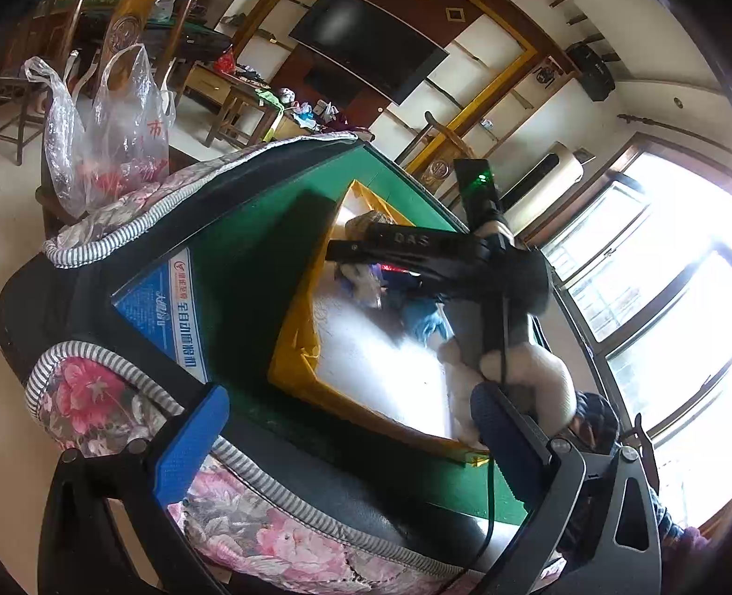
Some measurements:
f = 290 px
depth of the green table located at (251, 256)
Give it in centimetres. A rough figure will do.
22 centimetres
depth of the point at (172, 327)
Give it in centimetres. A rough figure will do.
14 centimetres
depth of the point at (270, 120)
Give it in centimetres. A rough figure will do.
150 centimetres
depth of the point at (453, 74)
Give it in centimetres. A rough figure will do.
181 centimetres
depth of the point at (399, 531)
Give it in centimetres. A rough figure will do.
14 centimetres
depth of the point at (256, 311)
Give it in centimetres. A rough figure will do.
19 centimetres
